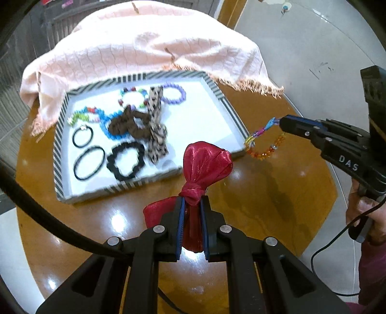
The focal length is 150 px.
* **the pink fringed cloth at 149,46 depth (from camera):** 28.8 cm
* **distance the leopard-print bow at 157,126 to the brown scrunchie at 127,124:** 4.9 cm
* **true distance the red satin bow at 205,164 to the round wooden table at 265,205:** 18.5 cm
